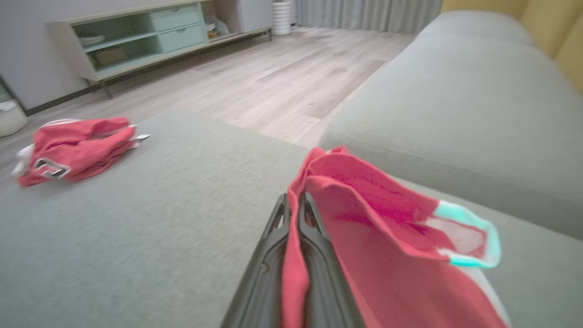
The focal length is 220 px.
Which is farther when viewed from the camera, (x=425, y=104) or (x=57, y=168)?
(x=425, y=104)

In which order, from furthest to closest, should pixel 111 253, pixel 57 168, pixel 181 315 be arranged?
1. pixel 57 168
2. pixel 111 253
3. pixel 181 315

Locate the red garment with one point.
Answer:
(387, 237)

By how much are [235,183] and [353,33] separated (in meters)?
3.42

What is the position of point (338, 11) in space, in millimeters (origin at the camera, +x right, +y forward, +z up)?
(659, 3120, 2415)

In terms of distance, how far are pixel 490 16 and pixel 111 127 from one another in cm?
227.6

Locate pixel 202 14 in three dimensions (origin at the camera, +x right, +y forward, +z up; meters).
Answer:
(-0.788, 1.923, 1.472)

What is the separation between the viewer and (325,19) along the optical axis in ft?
10.69

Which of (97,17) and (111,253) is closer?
(111,253)

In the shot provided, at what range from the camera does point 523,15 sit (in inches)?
61.10

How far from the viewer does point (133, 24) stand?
1798 mm

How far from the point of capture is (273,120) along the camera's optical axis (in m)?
1.25

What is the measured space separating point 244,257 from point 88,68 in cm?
203.5

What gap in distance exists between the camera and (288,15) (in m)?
2.85

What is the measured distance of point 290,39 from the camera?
2.79 m

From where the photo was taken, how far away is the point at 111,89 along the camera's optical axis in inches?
70.91

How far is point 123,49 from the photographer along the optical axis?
71.09 inches

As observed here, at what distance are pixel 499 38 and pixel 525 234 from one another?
3.998 ft
